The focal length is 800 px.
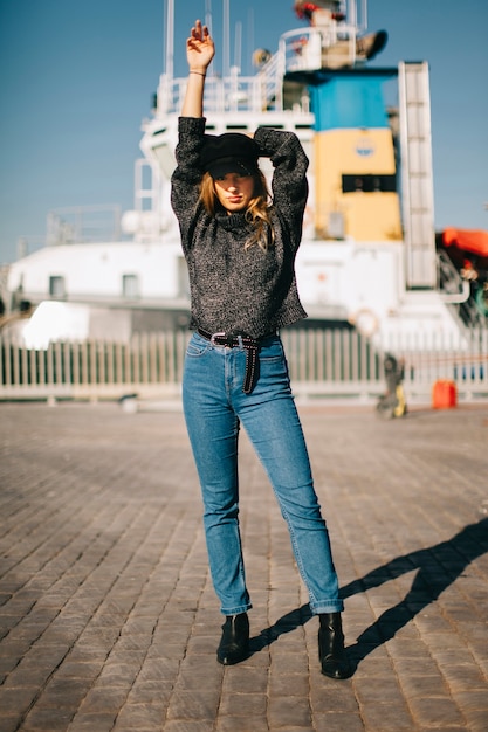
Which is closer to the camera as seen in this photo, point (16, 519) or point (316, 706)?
point (316, 706)

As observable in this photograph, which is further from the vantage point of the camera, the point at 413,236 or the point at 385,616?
the point at 413,236

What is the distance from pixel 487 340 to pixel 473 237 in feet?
15.7

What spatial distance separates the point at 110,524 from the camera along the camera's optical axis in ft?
17.8

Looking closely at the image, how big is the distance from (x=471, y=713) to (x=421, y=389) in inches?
596

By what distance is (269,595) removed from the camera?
3.72m

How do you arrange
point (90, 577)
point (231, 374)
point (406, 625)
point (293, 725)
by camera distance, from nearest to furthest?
point (293, 725), point (231, 374), point (406, 625), point (90, 577)

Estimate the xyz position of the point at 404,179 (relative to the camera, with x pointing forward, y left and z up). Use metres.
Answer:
(21.09, -4.25, 4.94)

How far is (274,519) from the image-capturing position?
5543 mm

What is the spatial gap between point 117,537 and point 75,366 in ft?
42.6

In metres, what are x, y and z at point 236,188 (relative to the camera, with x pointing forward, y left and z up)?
(2.79, 0.02, 0.62)

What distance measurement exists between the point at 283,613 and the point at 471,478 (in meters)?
4.16

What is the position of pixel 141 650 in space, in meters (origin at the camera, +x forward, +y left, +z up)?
(3.00, 0.39, -1.07)

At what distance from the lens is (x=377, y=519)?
5.48 meters

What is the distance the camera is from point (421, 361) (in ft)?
58.6

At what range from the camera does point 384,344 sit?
19047 mm

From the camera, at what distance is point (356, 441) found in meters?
10.5

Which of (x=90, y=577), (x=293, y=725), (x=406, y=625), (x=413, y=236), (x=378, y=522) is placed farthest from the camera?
(x=413, y=236)

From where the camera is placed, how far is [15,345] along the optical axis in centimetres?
1781

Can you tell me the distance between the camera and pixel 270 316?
2.79 m

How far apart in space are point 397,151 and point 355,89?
2.38m

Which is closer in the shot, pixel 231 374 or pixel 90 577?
pixel 231 374

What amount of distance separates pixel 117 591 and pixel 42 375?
14.5 meters
